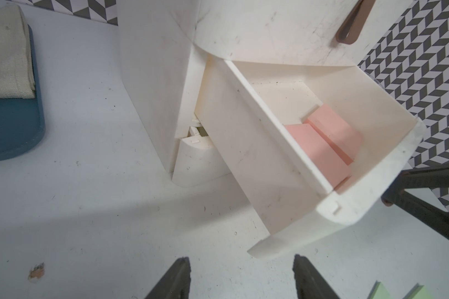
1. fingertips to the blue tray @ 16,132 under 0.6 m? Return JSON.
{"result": true}
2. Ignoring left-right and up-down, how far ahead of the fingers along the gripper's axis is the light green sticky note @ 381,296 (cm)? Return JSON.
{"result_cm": 8.7}
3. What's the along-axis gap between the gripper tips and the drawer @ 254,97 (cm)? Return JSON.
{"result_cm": 4.9}
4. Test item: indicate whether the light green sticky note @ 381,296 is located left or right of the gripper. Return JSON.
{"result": "right"}
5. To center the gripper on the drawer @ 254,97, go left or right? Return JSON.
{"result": "right"}
